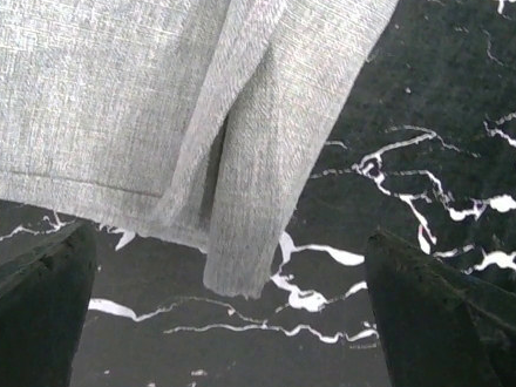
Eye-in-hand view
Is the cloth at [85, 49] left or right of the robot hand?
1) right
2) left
2)
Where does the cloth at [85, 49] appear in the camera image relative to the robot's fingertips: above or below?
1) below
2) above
2)
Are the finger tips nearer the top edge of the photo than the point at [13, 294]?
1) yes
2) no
1)
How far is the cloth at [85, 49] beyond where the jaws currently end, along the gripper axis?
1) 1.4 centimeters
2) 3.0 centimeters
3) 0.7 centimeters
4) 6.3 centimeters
4)
